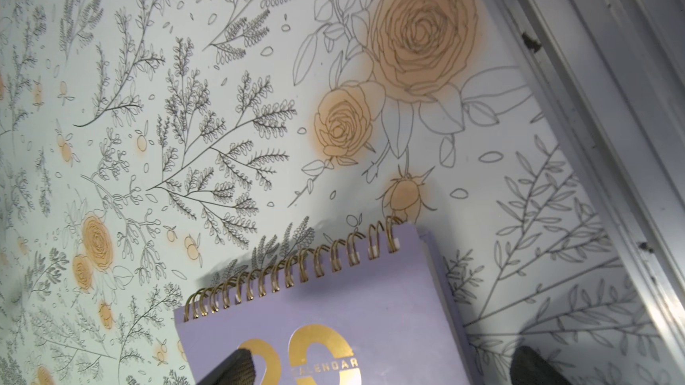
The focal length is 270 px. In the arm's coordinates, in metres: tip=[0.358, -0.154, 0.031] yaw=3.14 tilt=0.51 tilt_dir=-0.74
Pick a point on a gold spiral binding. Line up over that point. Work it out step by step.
Gold spiral binding: at (273, 271)
Going straight down, the gripper lands at: (386, 352)
Gap right in the image ≈ -0.055 m
Gap up in the image ≈ 0.022 m
Image right, in the arm's axes = (cos(yaw), sin(yaw)) = (cos(3.14), sin(3.14)) = (-1.000, 0.002)
Image up, in the arm's axes = (-sin(yaw), cos(yaw)) = (-0.002, -1.000)
Move = gap right × image right + gap up × image up = -0.055 × (-1.000, 0.002) + 0.022 × (-0.002, -1.000) = (0.055, -0.022) m
Goal = tip + move = (0.358, -0.154) + (0.055, -0.022) = (0.413, -0.176) m
Length of the move = √(0.055² + (-0.022)²) = 0.059 m
Lined up before moving (within 0.02 m)? 0.059 ≥ 0.02, so no
